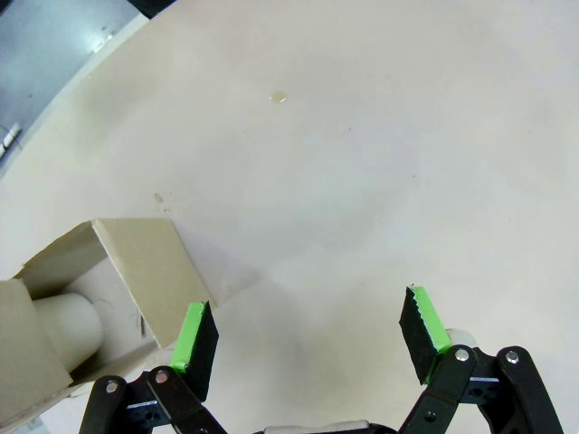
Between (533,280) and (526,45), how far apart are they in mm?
215

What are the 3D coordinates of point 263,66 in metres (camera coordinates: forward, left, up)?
(0.251, 0.021, 0.129)

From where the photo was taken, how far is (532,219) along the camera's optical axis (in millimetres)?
214

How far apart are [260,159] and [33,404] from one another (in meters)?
0.23

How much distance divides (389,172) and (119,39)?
1.68 metres

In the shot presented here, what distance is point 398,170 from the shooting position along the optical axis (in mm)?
232

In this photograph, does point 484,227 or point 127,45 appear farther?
point 127,45

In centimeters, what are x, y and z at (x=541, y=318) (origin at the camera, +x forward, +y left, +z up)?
(20.8, -21.1, -8.1)

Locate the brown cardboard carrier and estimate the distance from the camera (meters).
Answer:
(99, 279), 0.263 meters

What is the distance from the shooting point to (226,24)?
258 millimetres

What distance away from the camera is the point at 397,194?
23.2 cm

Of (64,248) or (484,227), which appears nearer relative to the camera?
(64,248)

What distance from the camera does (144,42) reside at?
0.27 meters

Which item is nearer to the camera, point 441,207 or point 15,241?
point 441,207

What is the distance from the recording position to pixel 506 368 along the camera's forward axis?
76 mm

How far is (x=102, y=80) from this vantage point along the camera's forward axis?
27.5 centimetres

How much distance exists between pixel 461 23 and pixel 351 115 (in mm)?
146

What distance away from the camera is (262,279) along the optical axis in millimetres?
243
